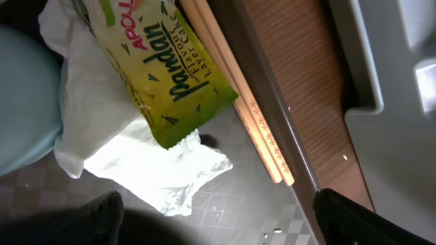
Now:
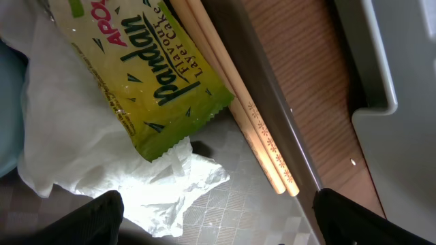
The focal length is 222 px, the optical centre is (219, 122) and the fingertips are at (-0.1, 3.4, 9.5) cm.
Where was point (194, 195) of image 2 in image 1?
[201, 181]
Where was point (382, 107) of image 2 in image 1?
[371, 107]
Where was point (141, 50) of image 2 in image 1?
[159, 53]
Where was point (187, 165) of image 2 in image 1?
[196, 153]
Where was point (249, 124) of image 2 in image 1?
[251, 120]
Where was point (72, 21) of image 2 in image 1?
[106, 30]
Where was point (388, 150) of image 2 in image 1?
[376, 147]
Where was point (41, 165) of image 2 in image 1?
[74, 151]
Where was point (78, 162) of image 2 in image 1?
[105, 149]
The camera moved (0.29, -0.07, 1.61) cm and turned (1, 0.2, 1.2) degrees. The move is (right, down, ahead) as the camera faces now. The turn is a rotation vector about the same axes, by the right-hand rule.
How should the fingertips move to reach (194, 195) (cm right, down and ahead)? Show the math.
Match in image 1: (201, 181)
Lens distortion: small
Corrected for the turn = (201, 181) rotated by (-1, -0.2, -1.2) degrees = (201, 186)
Disparity in y = 186 − 195 = -9 px, too small to triangulate
Depth ≈ 12.3 cm
Right of the camera = (x − centre x) × depth / focal length = (194 − 219) × 12.3 / 222 = -1.4 cm
Down from the camera = (y − centre y) × depth / focal length = (195 − 122) × 12.3 / 222 = 4.0 cm
From the fingertips = (right, down, depth) − fingertips = (-1.4, 4.0, 12.3) − (-0.1, 3.4, 9.5) = (-1.3, 0.6, 2.8) cm
Between the fingers? no
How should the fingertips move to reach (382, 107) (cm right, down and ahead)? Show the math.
Match in image 1: (371, 107)
Lens distortion: small
Corrected for the turn = (371, 107) rotated by (-1, -0.2, -1.2) degrees = (369, 108)
Disparity in x = 369 − 382 = -13 px
Pixels from centre = 369 − 219 = 150 px
Depth = (focal length × move right − pixels from centre × move ahead) / disparity = (222 × 0.29 − 150 × 1.61) / (-13) = (64.38 − 241.5) / (-13) = -177.12 / (-13) = 13.6 cm
Right of the camera ≈ 10.1 cm
Down from the camera ≈ -1.0 cm
From the fingertips = (right, down, depth) − fingertips = (10.1, -1.0, 13.6) − (-0.1, 3.4, 9.5) = (10.2, -4.4, 4.1) cm
Between the fingers? no
